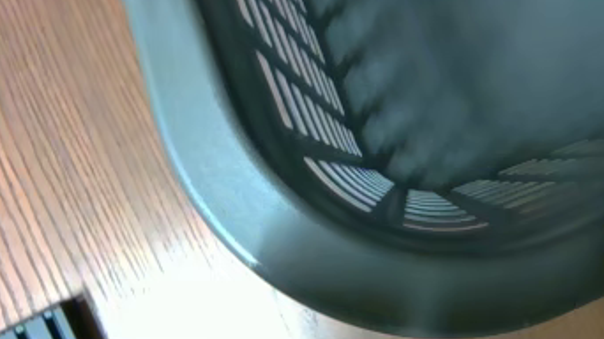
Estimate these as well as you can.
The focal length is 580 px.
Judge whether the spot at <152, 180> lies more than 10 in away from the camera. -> Yes
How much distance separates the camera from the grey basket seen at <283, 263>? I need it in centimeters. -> Around 15.2 cm
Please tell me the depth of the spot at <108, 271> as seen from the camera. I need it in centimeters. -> Around 42.5 cm
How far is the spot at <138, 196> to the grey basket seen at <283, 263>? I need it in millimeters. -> Around 296 mm
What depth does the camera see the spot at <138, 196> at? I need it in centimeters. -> Around 42.8 cm
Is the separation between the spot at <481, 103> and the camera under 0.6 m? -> Yes
